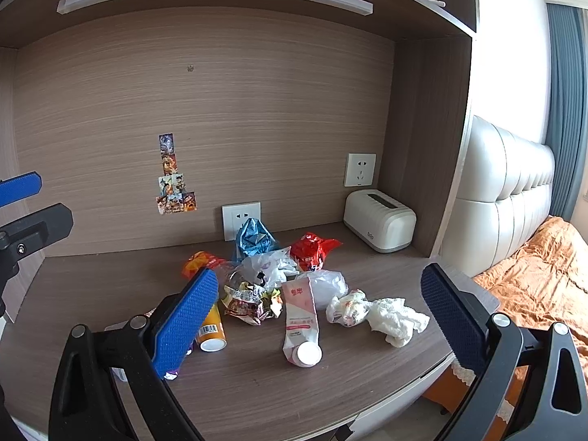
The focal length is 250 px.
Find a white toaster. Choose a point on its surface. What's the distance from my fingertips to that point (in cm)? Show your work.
Where the fingertips would meet: pixel (320, 268), depth: about 12.9 cm
White toaster: pixel (383, 221), depth: about 51.0 cm
Ahead = object depth - fingertip depth = 51.0 - 12.9 = 38.1 cm
Right of the fingertips: about 13.5 cm
Down from the fingertips: about 0.9 cm
Total distance = sqrt(ahead^2 + right^2 + down^2) = sqrt(38.1^2 + 13.5^2 + 0.9^2) = 40.4 cm
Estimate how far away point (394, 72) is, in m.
0.55
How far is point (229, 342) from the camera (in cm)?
29.1
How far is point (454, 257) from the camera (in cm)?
69.6
